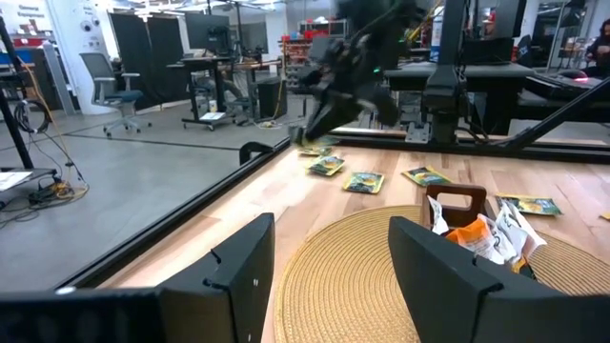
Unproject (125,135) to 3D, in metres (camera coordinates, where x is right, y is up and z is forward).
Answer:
(-2.037, 0.436, 3.422)

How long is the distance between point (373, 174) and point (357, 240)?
19.4cm

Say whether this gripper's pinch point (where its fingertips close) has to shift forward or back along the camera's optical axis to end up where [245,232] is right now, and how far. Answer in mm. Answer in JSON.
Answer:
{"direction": "back", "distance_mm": 21}

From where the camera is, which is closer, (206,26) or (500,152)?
(500,152)

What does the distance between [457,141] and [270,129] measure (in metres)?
2.833

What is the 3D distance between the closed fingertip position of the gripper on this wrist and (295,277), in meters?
0.235

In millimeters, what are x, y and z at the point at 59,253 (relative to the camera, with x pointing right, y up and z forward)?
(-1353, -432, 1664)

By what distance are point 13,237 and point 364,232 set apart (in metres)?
2.344

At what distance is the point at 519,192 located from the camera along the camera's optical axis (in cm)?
47.1

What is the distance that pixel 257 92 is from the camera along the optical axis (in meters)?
3.747

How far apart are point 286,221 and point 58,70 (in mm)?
4652

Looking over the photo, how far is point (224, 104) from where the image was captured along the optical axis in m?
3.946

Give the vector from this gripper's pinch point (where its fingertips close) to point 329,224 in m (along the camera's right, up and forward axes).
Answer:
(0.019, -0.048, 0.306)

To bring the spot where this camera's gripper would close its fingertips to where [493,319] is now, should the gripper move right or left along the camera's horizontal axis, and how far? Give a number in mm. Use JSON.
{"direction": "right", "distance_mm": 24}

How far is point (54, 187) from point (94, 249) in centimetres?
99.0

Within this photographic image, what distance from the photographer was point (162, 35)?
12.549ft

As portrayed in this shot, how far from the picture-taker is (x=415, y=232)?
9.1 centimetres

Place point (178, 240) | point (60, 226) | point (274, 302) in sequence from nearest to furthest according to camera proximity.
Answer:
point (274, 302) → point (178, 240) → point (60, 226)

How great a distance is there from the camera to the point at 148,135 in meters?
3.380

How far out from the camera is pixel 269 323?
280mm

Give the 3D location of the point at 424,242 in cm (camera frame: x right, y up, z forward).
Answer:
(3.2, -1.8, 8.3)

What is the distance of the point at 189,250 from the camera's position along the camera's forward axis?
1.256ft

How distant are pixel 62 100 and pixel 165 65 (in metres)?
1.332

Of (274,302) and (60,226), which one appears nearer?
(274,302)

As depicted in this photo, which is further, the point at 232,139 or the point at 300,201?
the point at 232,139

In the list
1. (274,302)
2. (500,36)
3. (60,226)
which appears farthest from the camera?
(60,226)

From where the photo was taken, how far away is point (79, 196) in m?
2.227
